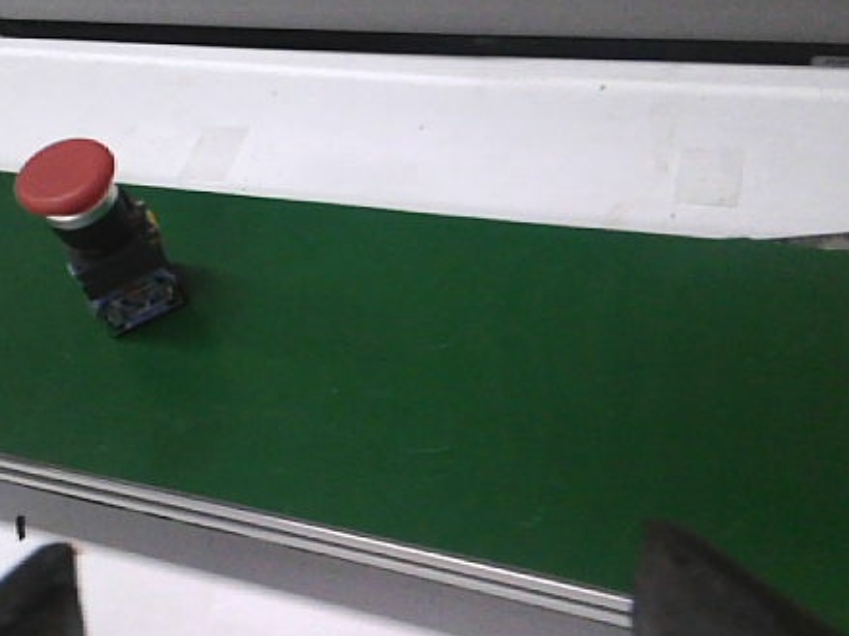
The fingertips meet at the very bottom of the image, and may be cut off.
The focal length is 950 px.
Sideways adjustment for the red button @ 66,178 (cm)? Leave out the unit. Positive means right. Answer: -10.2
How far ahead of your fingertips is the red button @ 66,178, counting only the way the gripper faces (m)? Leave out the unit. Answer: 0.227
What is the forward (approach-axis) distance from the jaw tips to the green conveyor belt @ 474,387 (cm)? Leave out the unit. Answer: 21.5
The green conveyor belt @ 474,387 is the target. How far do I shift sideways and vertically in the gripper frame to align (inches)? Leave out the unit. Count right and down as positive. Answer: 1.6, 2.5
